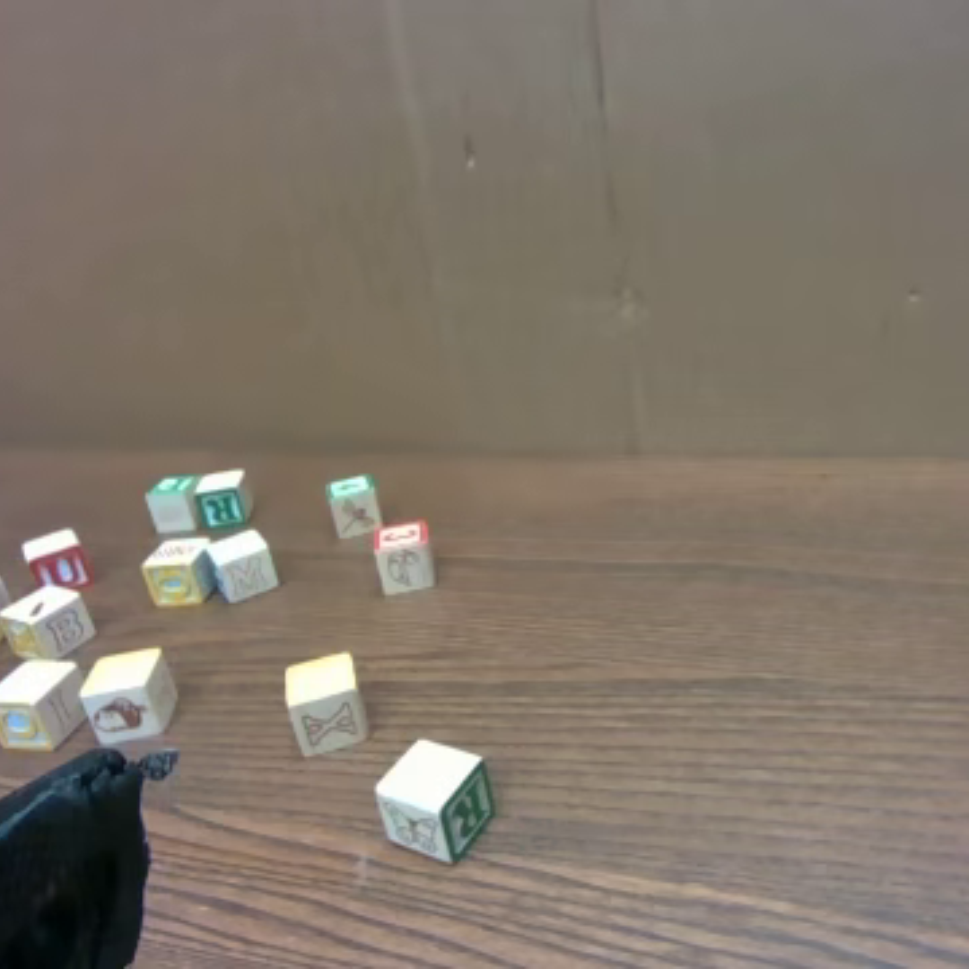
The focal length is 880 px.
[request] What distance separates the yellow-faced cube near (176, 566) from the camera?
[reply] 511 millimetres
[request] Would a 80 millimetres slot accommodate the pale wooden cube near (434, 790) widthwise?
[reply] Yes
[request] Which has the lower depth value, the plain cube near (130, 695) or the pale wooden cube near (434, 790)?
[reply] The pale wooden cube
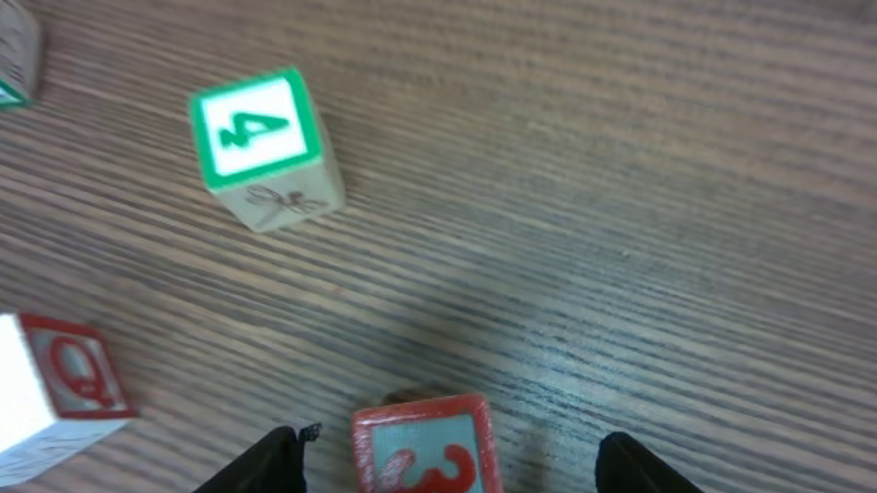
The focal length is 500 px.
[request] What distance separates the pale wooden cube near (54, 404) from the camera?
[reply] 110 millimetres
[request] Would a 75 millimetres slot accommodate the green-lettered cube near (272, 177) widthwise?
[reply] Yes
